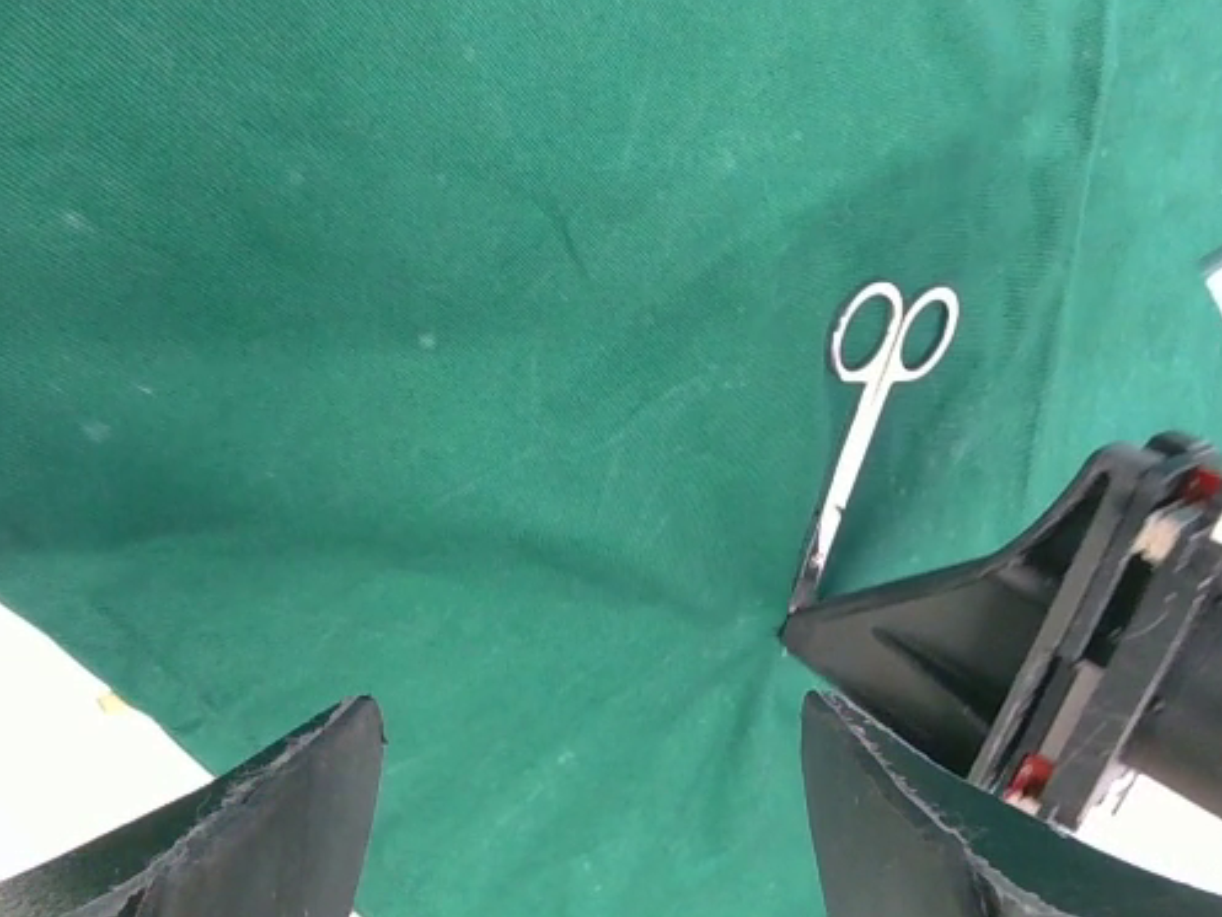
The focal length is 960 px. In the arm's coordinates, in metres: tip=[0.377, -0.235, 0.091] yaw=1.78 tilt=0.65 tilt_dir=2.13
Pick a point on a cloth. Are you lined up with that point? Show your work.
Cloth: pixel (338, 318)
Where the gripper would land if lowered straight down: (394, 494)
Error right in the picture ≈ -0.005 m
Error up in the picture ≈ 0.040 m
Picture right, in the arm's axes = (cos(yaw), sin(yaw)) = (cos(1.78), sin(1.78)) = (-0.208, 0.978)
Picture up, in the arm's axes = (-sin(yaw), cos(yaw)) = (-0.978, -0.208)
Move = error right × picture right + error up × picture up = -0.005 × (-0.208, 0.978) + 0.040 × (-0.978, -0.208) = (-0.038, -0.013) m
Target = tip + move = (0.377, -0.235) + (-0.038, -0.013) = (0.339, -0.248) m
Distance to move = √((-0.038)² + (-0.013)²) = 0.040 m
Lined up (within 0.02 m)? 0.040 ≥ 0.02, so no
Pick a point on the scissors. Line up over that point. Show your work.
Scissors: pixel (883, 367)
Where the gripper would land if lowered straight down: (394, 494)
Error right in the picture ≈ 0.150 m
Error up in the picture ≈ -0.014 m, after correcting for the viewing angle (in raw pixels, the point is above the landing spot)
Picture right, in the arm's axes = (cos(yaw), sin(yaw)) = (cos(1.78), sin(1.78)) = (-0.208, 0.978)
Picture up, in the arm's axes = (-sin(yaw), cos(yaw)) = (-0.978, -0.208)
Move = error right × picture right + error up × picture up = 0.150 × (-0.208, 0.978) + (-0.014) × (-0.978, -0.208) = (-0.018, 0.150) m
Target = tip + move = (0.377, -0.235) + (-0.018, 0.150) = (0.359, -0.085) m
Distance to move = √((-0.018)² + 0.150²) = 0.151 m
Lined up before moving (within 0.02 m)? 0.151 ≥ 0.02, so no
